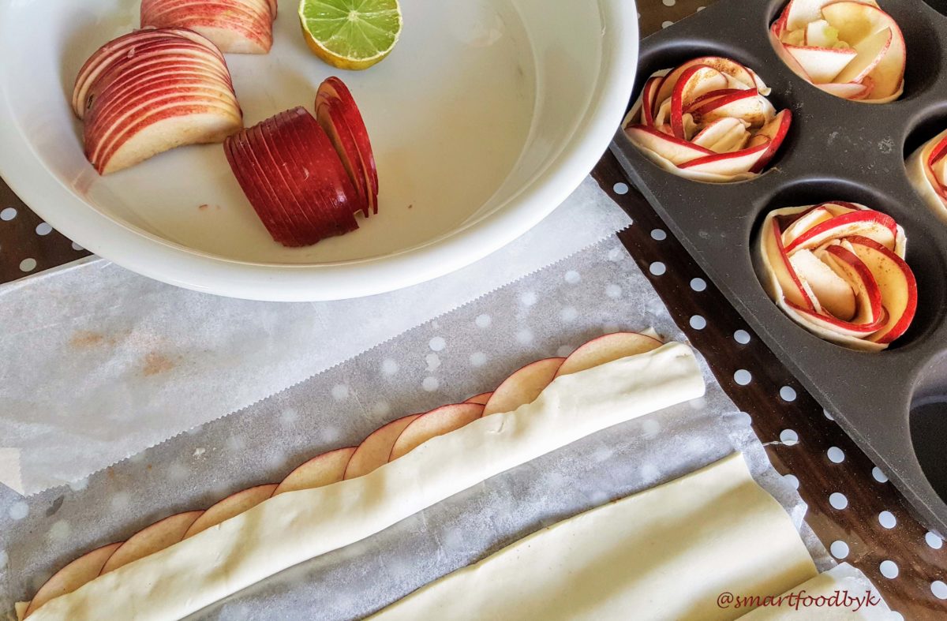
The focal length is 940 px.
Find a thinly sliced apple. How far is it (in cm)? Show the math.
Position in the image: (354, 128)
Edges: (330, 76), (377, 212)
Size in pixels = √((377 − 330)² + (212 − 76)²) = 144 px
True size ≈ 5.9 cm
Depth = focal length × true size / size in pixels = 940 × 5.9 / 144 = 38.5 cm
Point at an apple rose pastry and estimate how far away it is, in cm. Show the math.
Position in the image: (707, 120)
Edges: (628, 113), (787, 129)
Size in pixels = √((787 − 628)² + (129 − 113)²) = 160 px
True size ≈ 7.5 cm
Depth = focal length × true size / size in pixels = 940 × 7.5 / 160 = 44.1 cm
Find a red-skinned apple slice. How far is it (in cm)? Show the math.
Position in the image: (129, 51)
Edges: (76, 80), (195, 32)
Size in pixels = √((195 − 76)² + (80 − 32)²) = 128 px
True size ≈ 5.4 cm
Depth = focal length × true size / size in pixels = 940 × 5.4 / 128 = 39.7 cm
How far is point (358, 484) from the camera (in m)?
0.381
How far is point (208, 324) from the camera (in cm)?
41.3
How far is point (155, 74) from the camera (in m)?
0.386
